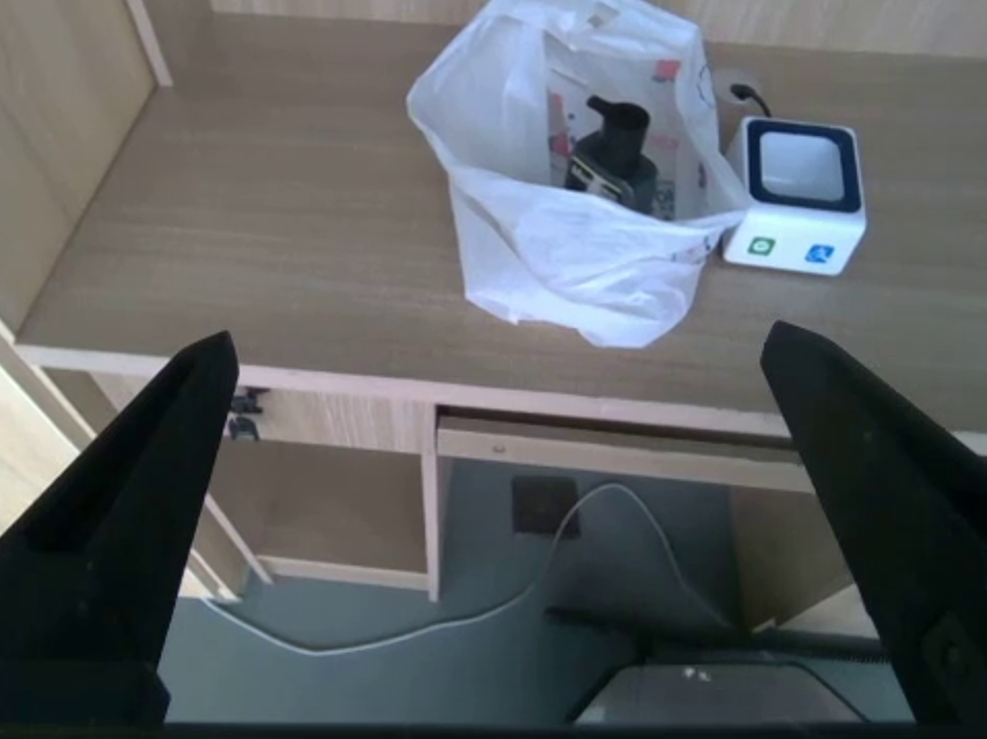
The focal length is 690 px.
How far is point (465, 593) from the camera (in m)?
1.071
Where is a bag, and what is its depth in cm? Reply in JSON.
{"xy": [587, 265], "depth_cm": 44.9}
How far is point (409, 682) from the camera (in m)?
1.002
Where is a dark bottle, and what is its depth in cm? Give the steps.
Position in the image: (610, 172)
Edges: (580, 141), (651, 162)
Size in the image = √((651 − 580)² + (162 − 141)²) = 74 px
Real size ≈ 5.0 cm
Distance from the camera = focal length × real size ÷ size in the image = 690 × 5.0 ÷ 74 = 46.6 cm
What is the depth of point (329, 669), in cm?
101.3
